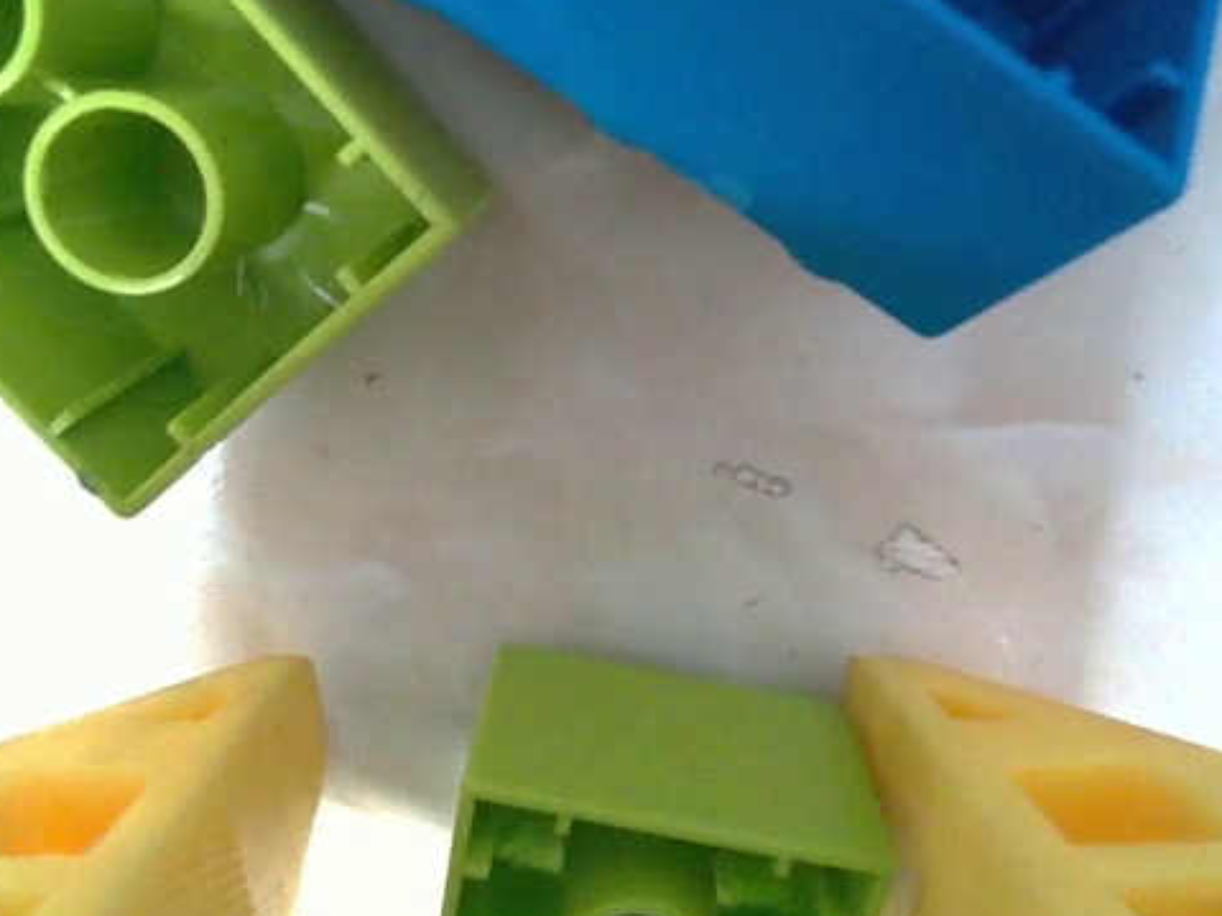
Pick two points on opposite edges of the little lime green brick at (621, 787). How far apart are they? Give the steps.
Real span ~ 3.3 cm
Edge pixels: (463, 787), (873, 787)
Span in pixels = 873 - 463 = 410 px
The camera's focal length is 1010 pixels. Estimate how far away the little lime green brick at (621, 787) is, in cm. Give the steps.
Distance from the camera = focal length * real span / span in pixels = 1010 * 3.3 / 410 = 8.1 cm
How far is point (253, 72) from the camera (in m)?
0.075
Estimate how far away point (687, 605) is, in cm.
9.1
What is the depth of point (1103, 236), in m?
0.051
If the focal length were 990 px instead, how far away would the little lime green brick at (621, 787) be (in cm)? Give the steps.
Distance from the camera = focal length * real span / span in pixels = 990 * 3.3 / 410 = 8.0 cm
